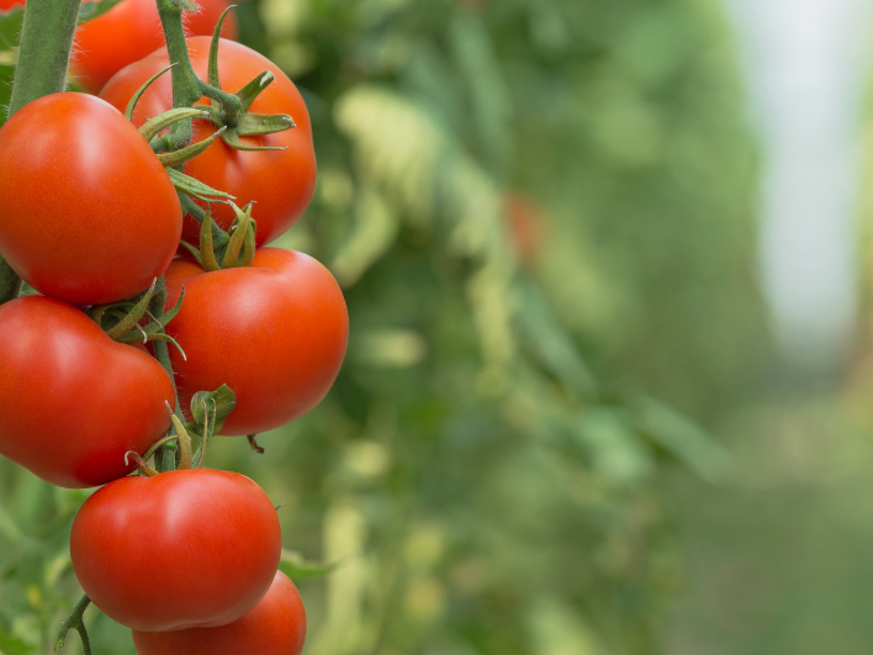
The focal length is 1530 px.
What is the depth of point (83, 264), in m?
0.409
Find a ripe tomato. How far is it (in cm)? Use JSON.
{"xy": [229, 163], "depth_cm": 45.2}
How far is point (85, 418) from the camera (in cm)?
42.0
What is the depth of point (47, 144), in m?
0.404
